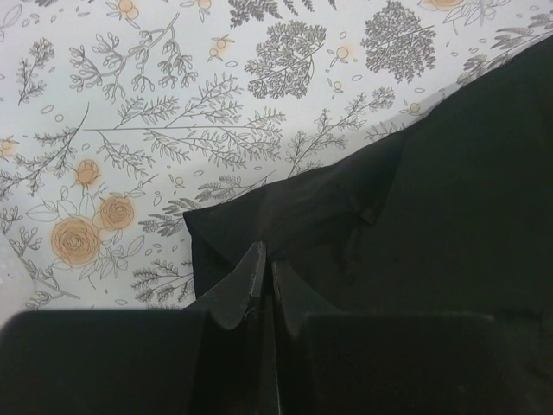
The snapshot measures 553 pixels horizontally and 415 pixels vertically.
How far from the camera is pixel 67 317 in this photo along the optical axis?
34mm

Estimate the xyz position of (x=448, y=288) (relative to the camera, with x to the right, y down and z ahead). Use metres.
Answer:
(0.143, 0.062, 0.269)

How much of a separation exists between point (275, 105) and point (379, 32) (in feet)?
0.332

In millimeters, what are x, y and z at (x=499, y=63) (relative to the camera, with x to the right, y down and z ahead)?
(184, -118, 268)

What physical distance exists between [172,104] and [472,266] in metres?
0.271

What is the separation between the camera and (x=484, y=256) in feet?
0.882

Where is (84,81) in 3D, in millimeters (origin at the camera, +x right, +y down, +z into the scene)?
(-146, -101, 264)

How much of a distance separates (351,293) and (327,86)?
0.164 m

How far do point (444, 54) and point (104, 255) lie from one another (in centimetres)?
31.6

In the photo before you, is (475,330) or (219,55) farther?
(219,55)

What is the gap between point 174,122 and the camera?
0.267 meters

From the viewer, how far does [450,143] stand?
263mm

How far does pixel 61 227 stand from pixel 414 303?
0.287 meters

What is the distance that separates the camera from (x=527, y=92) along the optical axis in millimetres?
261

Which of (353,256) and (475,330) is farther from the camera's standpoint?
(353,256)

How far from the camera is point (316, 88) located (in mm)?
267

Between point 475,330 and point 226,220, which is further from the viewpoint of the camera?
point 226,220

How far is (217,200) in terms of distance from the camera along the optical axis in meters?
0.271

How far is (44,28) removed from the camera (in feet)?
0.857

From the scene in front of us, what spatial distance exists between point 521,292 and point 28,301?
40.0 centimetres

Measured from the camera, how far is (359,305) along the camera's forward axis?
10.37 inches
